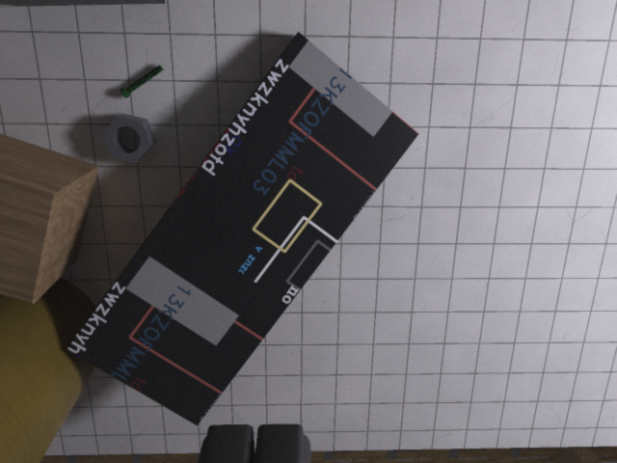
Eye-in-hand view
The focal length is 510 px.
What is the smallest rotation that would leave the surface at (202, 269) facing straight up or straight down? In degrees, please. 11
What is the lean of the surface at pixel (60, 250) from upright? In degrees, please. 0
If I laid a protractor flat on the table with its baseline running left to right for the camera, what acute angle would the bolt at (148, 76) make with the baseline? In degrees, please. 32
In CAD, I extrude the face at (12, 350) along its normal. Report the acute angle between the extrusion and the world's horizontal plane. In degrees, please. 0
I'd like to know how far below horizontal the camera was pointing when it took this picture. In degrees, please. 70
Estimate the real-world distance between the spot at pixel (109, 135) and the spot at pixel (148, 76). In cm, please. 4.3
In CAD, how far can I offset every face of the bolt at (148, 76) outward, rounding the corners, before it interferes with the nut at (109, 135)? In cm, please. 1.0
